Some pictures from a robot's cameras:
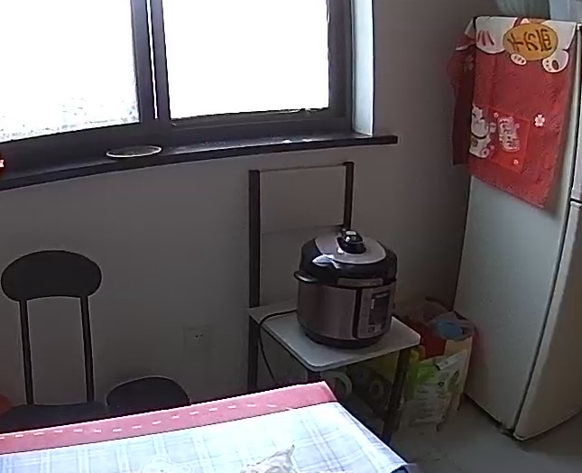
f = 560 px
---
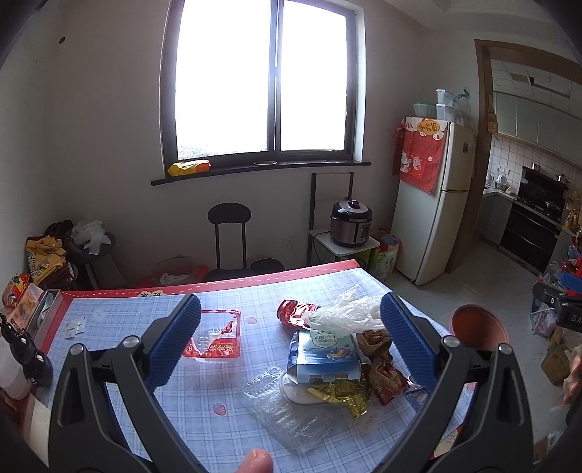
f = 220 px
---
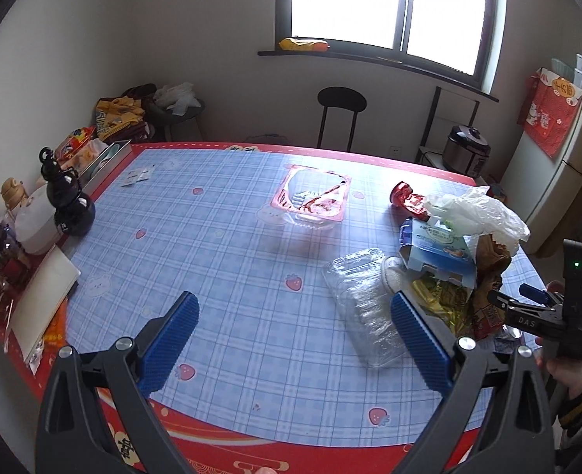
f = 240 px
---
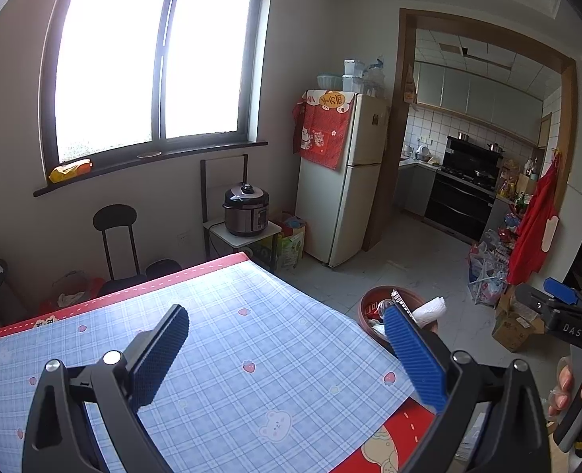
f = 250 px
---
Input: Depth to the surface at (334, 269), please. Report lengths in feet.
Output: It's about 6.6 ft away.
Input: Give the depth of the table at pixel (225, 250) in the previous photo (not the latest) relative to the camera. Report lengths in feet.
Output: The depth is 1.3 ft.
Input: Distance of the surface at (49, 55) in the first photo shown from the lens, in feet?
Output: Estimated at 4.5 ft.
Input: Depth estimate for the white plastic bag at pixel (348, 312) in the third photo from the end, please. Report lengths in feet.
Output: I'd say 1.2 ft.
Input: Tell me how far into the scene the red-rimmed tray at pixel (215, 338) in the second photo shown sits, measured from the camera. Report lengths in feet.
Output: Its depth is about 1.4 ft.
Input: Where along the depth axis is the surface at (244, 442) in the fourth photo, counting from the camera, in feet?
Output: I'd estimate 1.0 ft.
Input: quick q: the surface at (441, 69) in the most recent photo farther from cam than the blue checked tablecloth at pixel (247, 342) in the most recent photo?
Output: yep
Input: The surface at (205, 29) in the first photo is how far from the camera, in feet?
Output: I'd say 5.2 ft.
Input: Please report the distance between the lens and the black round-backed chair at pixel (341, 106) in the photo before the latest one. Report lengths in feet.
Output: Approximately 3.5 ft.
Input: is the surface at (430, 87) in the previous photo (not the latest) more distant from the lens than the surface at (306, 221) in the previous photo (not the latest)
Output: yep
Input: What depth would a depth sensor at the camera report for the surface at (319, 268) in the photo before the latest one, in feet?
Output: I'd estimate 1.3 ft.
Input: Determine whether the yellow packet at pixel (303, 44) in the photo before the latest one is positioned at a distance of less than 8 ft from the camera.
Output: yep
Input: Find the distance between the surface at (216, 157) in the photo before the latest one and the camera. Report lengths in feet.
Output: The camera is 2.0 ft from the surface at (216, 157) in the photo before the latest one.
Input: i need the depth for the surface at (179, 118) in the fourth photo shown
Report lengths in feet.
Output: It's roughly 4.3 ft from the lens.
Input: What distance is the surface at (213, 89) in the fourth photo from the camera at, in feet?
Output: I'd say 4.6 ft.
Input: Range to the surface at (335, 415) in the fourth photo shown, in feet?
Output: Roughly 1.2 ft.
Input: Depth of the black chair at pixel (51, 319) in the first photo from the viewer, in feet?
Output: Its depth is about 4.6 ft.
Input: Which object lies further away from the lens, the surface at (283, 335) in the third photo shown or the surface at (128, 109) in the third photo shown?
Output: I think the surface at (128, 109) in the third photo shown.
